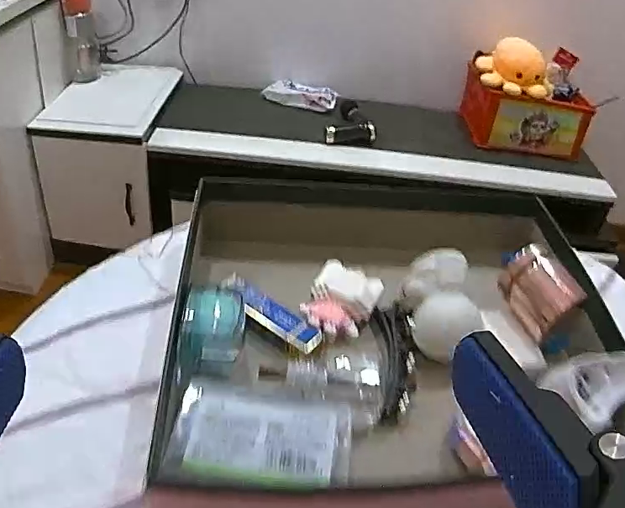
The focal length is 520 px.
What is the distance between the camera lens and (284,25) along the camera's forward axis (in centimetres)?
129.1

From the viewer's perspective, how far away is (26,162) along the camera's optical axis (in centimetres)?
109.5

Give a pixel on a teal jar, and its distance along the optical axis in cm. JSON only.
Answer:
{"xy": [212, 327], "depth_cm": 28.2}

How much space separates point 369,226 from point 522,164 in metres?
0.984

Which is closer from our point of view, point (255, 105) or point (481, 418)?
point (481, 418)

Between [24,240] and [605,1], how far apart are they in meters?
1.738

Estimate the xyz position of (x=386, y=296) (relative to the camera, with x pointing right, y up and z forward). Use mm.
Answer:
(55, -32, 382)

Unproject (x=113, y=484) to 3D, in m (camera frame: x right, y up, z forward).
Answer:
(-0.100, -0.127, 0.244)

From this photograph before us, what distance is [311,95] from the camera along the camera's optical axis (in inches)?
52.28

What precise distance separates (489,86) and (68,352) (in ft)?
3.817

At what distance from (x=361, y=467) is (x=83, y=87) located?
1268 mm

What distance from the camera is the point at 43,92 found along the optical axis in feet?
3.642

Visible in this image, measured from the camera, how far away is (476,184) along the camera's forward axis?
1149 mm

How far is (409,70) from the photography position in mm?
1371

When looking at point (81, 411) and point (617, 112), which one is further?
point (617, 112)

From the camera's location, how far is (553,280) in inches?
13.30

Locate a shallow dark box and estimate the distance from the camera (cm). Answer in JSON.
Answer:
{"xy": [414, 222], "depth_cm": 40.7}

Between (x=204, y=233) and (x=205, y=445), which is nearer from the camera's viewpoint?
(x=205, y=445)

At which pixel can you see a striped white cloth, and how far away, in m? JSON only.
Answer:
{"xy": [94, 390], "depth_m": 0.286}

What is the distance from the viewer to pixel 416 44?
1.324 meters
